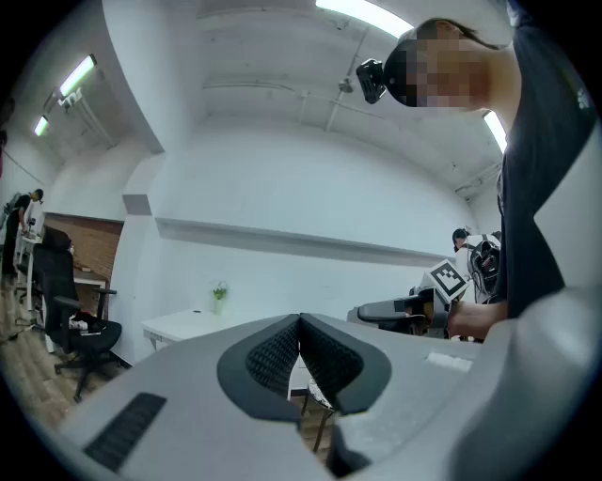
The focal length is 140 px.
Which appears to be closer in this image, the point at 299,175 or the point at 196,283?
the point at 196,283

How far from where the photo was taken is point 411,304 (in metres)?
0.187

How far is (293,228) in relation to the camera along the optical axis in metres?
1.206

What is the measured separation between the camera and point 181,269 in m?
1.081

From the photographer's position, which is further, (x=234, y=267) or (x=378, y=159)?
(x=378, y=159)

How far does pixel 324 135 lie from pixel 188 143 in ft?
5.860

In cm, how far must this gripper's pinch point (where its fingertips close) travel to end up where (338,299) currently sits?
130.8

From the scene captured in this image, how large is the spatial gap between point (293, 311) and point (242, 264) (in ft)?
2.033

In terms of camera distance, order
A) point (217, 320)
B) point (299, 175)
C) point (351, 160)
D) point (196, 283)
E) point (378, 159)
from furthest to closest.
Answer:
point (378, 159) > point (351, 160) > point (299, 175) > point (196, 283) > point (217, 320)

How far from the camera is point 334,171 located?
4.923ft

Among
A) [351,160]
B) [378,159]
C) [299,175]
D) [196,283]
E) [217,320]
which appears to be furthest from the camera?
[378,159]

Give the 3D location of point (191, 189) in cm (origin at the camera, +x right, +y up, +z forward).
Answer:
(-107.9, 50.6, 114.6)

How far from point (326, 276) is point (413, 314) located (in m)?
1.149

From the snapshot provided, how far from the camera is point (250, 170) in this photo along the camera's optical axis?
1.311 m

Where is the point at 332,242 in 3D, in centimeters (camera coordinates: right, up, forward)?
(30.6, -2.2, 137.4)

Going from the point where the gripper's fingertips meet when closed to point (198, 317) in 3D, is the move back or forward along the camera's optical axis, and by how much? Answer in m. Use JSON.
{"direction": "forward", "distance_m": 0.716}

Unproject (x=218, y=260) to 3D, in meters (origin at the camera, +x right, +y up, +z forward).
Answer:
(-0.748, -0.183, 1.174)

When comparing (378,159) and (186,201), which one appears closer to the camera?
(186,201)

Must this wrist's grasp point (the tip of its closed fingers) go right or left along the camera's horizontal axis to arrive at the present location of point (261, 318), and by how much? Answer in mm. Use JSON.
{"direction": "left", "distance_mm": 353}

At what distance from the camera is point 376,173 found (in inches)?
65.48

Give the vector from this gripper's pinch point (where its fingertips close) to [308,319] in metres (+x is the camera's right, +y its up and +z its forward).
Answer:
(-0.003, -0.003, -0.017)

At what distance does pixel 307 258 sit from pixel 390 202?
1255mm

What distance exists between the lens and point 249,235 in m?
1.291

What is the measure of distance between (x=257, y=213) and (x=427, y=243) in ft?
6.836

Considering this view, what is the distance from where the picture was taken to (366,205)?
1.450m

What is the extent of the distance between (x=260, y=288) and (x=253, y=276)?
12.2 centimetres

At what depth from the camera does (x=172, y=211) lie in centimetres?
105.2
